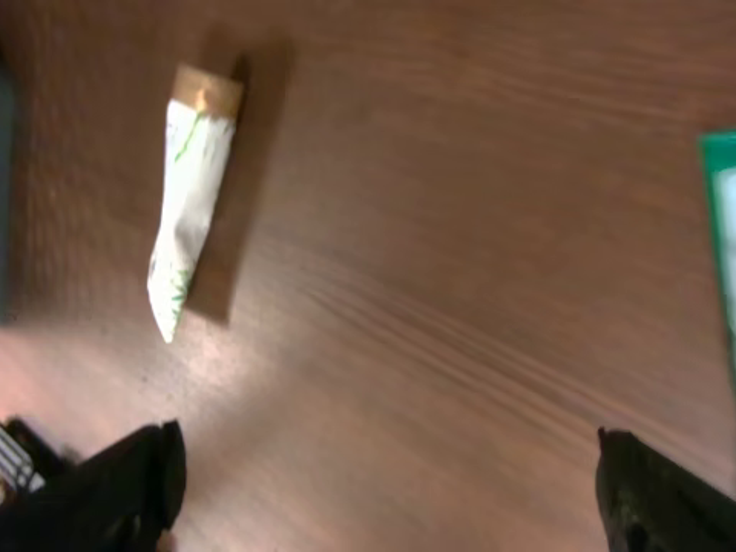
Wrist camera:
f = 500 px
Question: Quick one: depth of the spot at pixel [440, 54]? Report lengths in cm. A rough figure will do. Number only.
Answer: 30

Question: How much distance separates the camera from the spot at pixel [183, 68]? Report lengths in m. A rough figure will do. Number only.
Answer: 0.36

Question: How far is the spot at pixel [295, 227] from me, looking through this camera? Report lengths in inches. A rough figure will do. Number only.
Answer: 15

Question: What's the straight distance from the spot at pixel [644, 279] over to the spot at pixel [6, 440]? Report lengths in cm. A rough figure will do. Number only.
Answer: 72

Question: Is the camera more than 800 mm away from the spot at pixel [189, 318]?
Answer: no

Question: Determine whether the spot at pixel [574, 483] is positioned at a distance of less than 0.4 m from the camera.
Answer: yes

